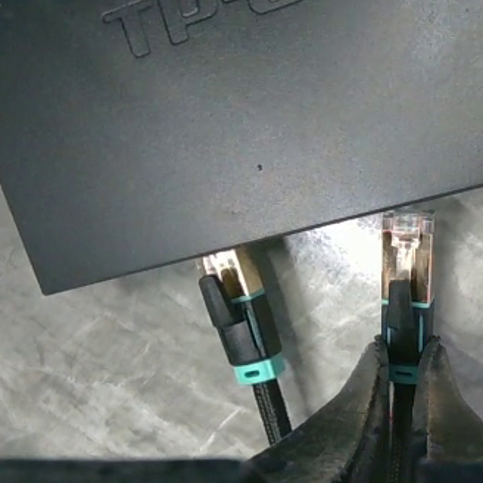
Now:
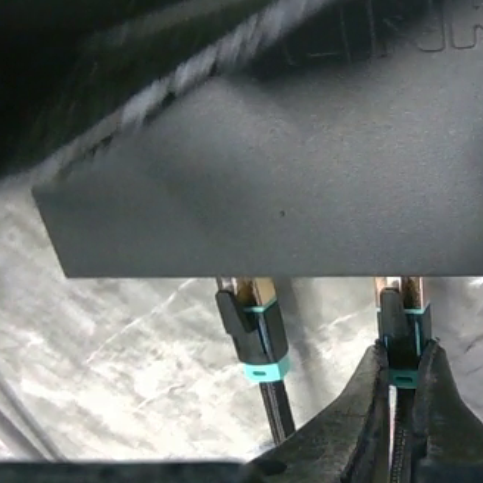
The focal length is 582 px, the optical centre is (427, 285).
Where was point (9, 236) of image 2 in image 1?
[45, 399]
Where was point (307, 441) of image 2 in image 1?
on the gripper
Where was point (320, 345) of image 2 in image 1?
hidden
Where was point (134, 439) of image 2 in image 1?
out of view
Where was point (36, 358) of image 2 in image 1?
out of view
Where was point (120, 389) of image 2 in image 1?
out of view
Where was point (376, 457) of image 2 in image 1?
on the gripper
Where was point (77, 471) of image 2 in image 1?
on the gripper
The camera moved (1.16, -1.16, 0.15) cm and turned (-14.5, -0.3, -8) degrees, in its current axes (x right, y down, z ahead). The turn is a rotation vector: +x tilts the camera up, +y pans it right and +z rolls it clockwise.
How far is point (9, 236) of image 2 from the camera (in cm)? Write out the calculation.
Match in image 1: (45, 399)
Lens distortion: too large to triangulate
Depth by eye ≈ 18.0 cm
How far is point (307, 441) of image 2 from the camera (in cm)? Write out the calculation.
Match in image 1: it moves with the camera, so can't triangulate
Depth by eye ≈ 8.4 cm
